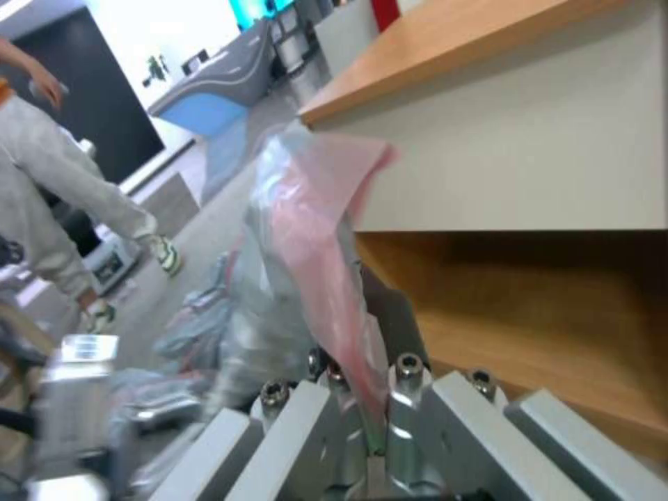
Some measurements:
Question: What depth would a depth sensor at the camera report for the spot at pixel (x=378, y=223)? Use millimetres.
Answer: 505 mm

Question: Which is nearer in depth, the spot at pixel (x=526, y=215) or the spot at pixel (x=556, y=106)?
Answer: the spot at pixel (x=556, y=106)

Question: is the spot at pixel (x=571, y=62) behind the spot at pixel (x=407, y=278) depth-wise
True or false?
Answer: false

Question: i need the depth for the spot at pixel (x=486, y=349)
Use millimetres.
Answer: 551 mm

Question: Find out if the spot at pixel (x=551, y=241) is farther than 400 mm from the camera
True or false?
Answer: true

